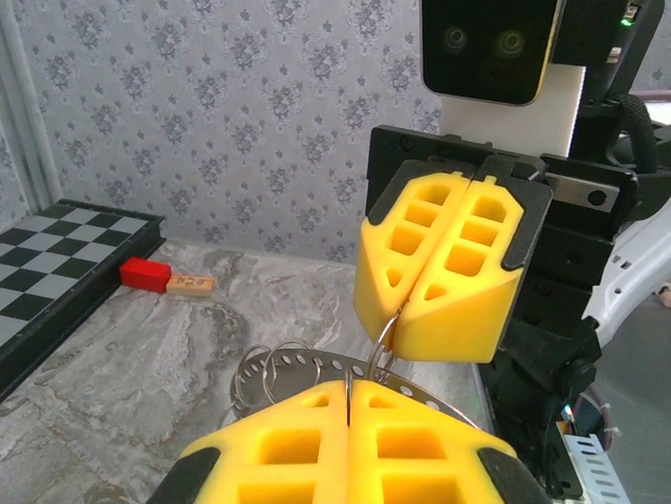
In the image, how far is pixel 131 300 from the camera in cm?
54.9

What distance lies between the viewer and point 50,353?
1.503ft

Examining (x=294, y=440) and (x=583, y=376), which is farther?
(x=583, y=376)

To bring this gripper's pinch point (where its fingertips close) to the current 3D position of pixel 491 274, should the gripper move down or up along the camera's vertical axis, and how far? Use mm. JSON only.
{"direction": "up", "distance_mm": 29}

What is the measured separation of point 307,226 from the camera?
2.417 ft

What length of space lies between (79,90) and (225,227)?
31.2cm

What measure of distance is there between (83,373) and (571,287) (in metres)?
0.483

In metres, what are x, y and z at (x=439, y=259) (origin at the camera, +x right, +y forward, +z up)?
(0.029, 0.119, -0.002)

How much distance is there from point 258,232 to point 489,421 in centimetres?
48.7

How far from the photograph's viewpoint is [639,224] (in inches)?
15.17

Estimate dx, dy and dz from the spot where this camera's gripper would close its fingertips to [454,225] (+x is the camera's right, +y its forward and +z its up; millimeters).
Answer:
(34, 34, 43)

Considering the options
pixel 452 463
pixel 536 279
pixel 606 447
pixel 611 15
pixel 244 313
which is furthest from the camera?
pixel 244 313

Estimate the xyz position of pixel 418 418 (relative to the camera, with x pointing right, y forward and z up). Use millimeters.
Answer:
(14, 72, -29)

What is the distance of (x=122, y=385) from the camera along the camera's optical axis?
1.435 ft

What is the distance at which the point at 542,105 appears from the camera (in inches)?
5.88

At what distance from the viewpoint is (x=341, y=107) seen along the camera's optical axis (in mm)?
627

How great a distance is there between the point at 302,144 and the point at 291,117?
0.149ft

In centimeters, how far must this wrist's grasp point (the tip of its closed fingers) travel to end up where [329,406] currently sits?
1.7

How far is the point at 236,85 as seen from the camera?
622 mm

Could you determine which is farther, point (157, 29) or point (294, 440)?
point (157, 29)

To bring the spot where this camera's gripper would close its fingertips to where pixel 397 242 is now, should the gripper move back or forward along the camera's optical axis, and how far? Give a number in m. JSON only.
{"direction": "forward", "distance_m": 0.038}

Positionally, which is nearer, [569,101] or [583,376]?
[569,101]

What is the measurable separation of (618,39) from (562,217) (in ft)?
0.204

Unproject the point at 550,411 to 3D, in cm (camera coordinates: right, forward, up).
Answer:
(21.9, 42.5, -16.5)

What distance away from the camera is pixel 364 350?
525 mm

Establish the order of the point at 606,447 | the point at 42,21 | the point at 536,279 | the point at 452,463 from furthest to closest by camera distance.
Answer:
1. the point at 42,21
2. the point at 606,447
3. the point at 536,279
4. the point at 452,463

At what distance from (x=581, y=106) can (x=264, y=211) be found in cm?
58.8
